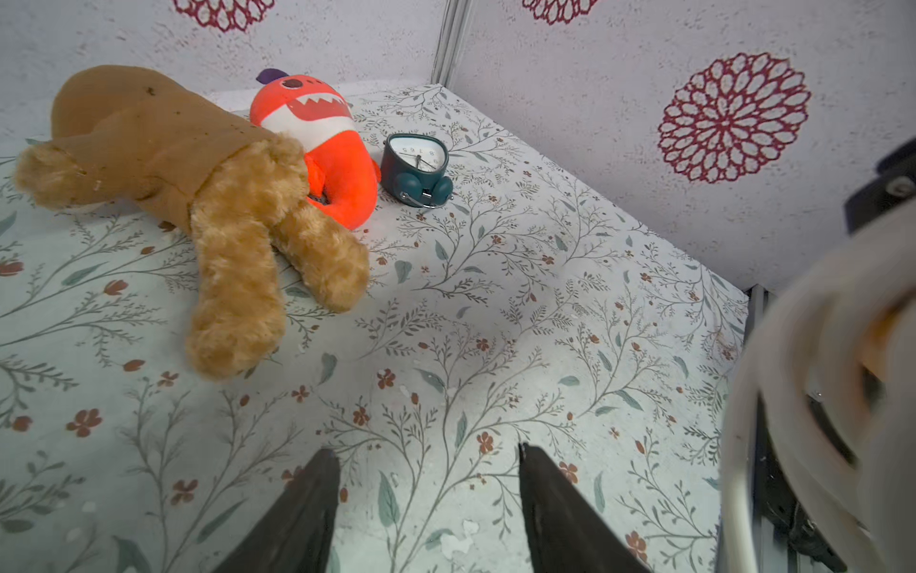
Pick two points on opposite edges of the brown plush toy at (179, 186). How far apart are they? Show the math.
Physical span ≈ 22.9 cm
Opposite edges: (72, 77), (278, 287)
Span in the image = sqrt((278 - 72)^2 + (287 - 77)^2) = 294 px
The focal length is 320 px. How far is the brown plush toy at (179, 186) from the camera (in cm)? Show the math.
Distance from the camera = focal length * physical span / span in the image = 320 * 22.9 / 294 = 24.9 cm
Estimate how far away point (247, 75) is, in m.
0.470
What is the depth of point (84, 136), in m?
0.228
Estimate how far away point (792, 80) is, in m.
0.440
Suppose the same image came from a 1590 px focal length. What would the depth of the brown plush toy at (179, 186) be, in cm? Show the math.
Distance from the camera = focal length * physical span / span in the image = 1590 * 22.9 / 294 = 123.8 cm
